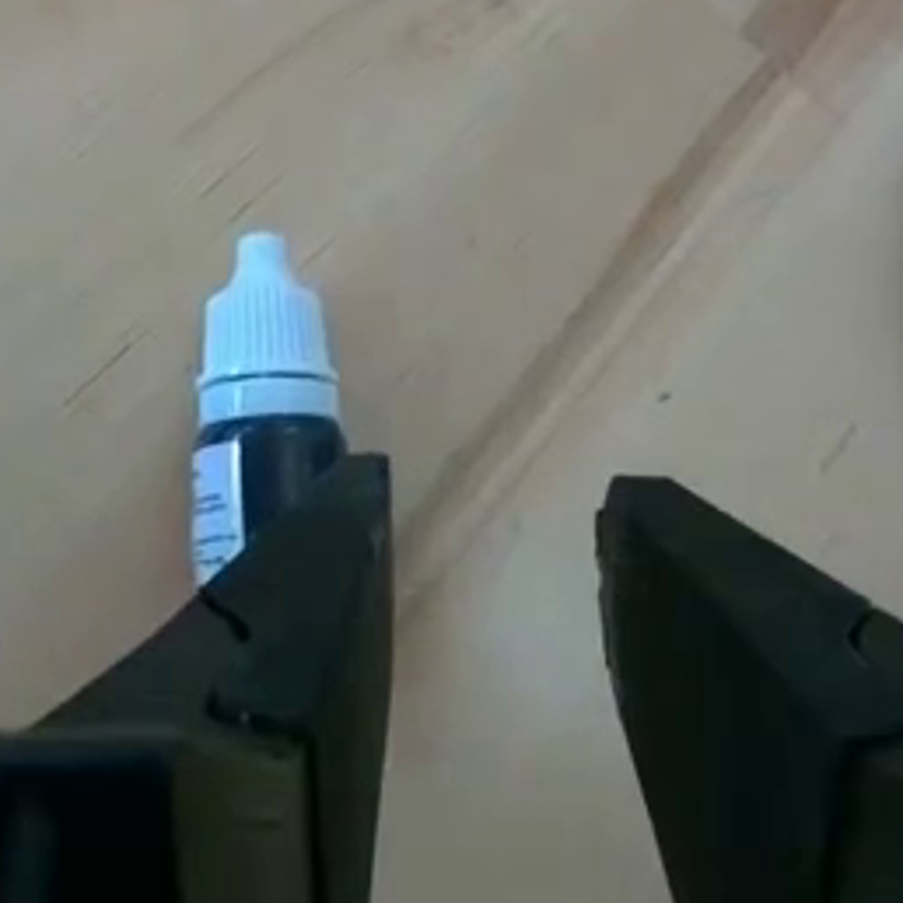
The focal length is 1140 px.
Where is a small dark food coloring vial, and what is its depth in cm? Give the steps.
Pixel: (267, 442)
Opposite edges: (201, 407), (337, 407)
Apparent size = 337 − 201 = 136 px
Physical size ≈ 1.6 cm
Depth = focal length × physical size ÷ apparent size = 1140 × 1.6 ÷ 136 = 13.4 cm
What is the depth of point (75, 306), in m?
0.150
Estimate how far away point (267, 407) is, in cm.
13.5
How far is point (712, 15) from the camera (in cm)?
18.3
